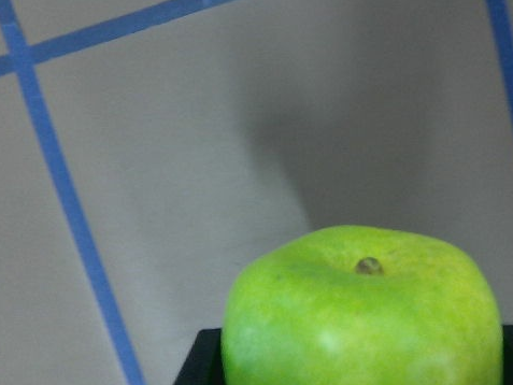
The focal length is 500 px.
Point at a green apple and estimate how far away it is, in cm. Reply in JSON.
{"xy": [354, 323], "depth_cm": 12.1}
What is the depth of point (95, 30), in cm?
25.1
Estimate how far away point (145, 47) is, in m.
0.253
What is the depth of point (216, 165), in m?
0.262
